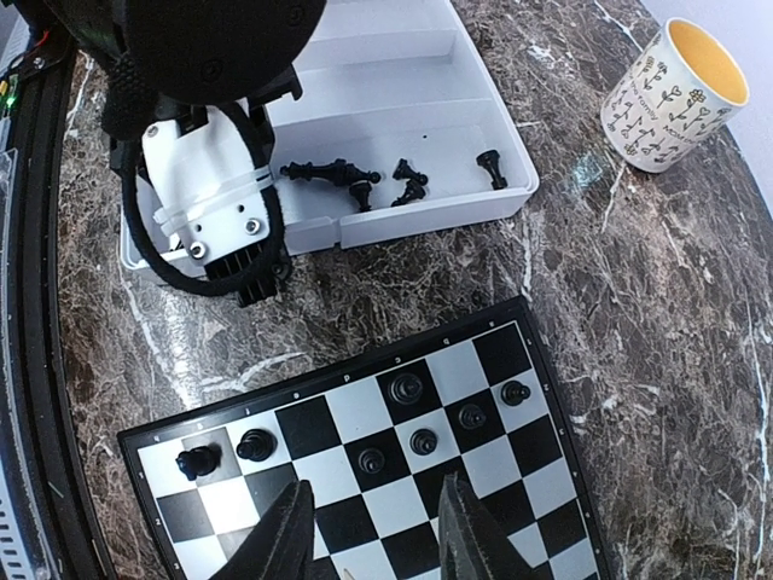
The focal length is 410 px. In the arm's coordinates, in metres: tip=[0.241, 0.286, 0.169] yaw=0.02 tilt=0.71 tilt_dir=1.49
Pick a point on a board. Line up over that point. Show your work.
Board: pixel (331, 413)
Going straight down, the gripper lands at: (356, 443)
Offset right in the image ≈ -0.015 m
Offset up in the image ≈ 0.017 m
Image right, in the arm's axes = (cos(yaw), sin(yaw)) = (cos(0.02), sin(0.02)) = (1.000, 0.020)
Image up, in the arm's axes = (-sin(yaw), cos(yaw)) = (-0.020, 1.000)
Move = offset right * image right + offset up * image up = -0.015 * (1.000, 0.020) + 0.017 * (-0.020, 1.000) = (-0.015, 0.017) m
Target = tip + move = (0.241, 0.286) + (-0.015, 0.017) = (0.226, 0.303) m
Length of the move = sqrt((-0.015)^2 + 0.017^2) = 0.023 m
Lined up already (within 0.02 m)? 0.023 >= 0.02, so no
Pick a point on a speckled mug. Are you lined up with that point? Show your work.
Speckled mug: pixel (685, 87)
Going straight down, the gripper lands at: (356, 443)
Offset right in the image ≈ 0.224 m
Offset up in the image ≈ 0.218 m
Image right, in the arm's axes = (cos(yaw), sin(yaw)) = (cos(0.02), sin(0.02)) = (1.000, 0.020)
Image up, in the arm's axes = (-sin(yaw), cos(yaw)) = (-0.020, 1.000)
Move = offset right * image right + offset up * image up = 0.224 * (1.000, 0.020) + 0.218 * (-0.020, 1.000) = (0.220, 0.222) m
Target = tip + move = (0.241, 0.286) + (0.220, 0.222) = (0.461, 0.508) m
Length of the move = sqrt(0.220^2 + 0.222^2) = 0.313 m
Lined up (within 0.02 m)? 0.313 >= 0.02, so no
